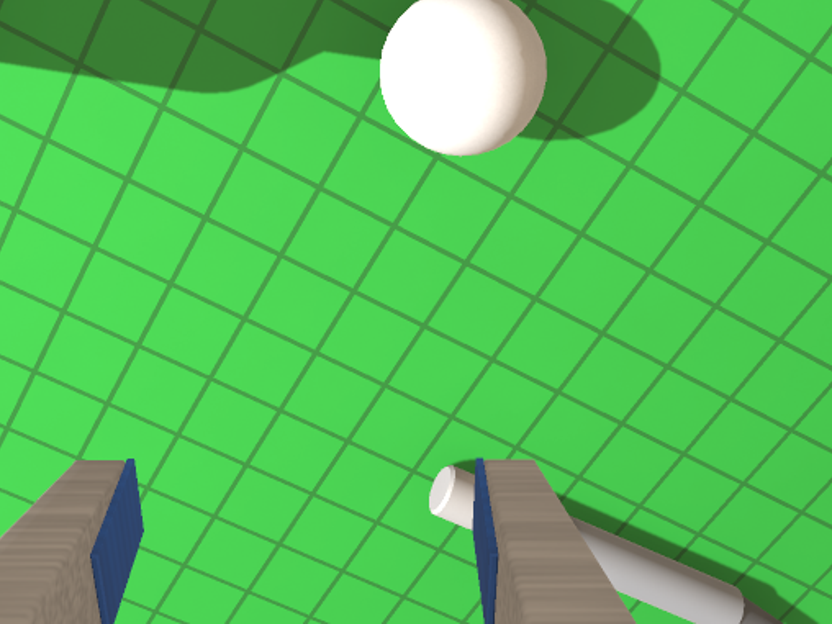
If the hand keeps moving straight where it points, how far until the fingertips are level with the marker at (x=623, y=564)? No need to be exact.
13 centimeters
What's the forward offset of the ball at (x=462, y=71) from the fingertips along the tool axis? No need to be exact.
10 centimeters
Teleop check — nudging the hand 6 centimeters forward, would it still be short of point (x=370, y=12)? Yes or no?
Yes
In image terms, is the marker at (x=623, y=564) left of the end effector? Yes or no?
No
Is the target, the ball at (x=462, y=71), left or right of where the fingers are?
Right
